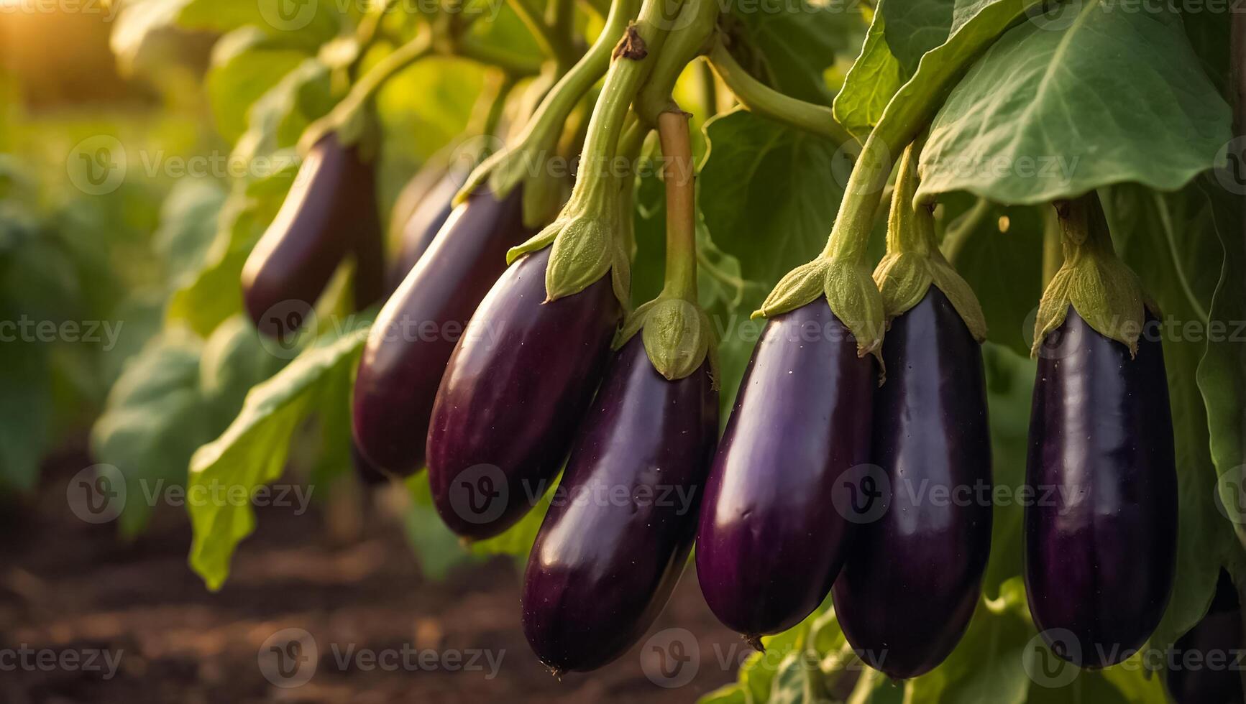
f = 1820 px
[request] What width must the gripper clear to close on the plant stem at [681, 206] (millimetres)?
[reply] About 12 mm.
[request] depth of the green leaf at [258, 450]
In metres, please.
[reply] About 0.993 m.
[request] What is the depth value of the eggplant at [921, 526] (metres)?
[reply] About 0.683 m.
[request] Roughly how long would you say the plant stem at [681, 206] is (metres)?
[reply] About 0.079 m.
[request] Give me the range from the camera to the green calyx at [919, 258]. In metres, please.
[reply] About 0.720 m.
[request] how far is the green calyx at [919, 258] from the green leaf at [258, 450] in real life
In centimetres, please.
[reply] About 42.7 cm.
